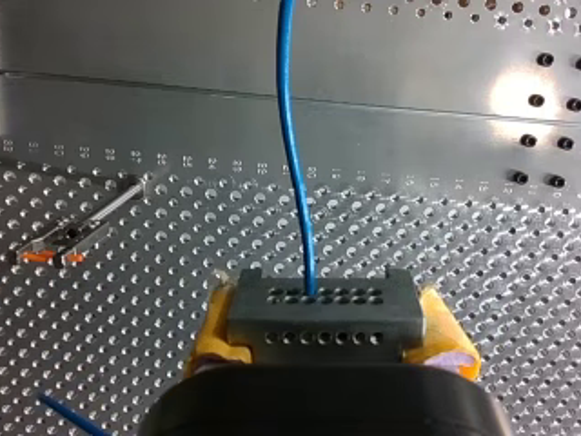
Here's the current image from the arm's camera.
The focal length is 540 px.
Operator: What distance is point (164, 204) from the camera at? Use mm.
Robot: ~452 millimetres
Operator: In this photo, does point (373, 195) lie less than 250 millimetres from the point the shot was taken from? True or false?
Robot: False
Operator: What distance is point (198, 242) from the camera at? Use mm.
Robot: ~461 millimetres
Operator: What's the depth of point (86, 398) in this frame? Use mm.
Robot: ~508 millimetres
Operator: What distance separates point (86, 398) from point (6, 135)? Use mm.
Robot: ~242 millimetres
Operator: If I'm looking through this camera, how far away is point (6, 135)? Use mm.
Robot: ~442 millimetres
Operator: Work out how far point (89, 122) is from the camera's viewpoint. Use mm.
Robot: ~436 millimetres
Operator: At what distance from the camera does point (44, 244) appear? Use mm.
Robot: ~311 millimetres
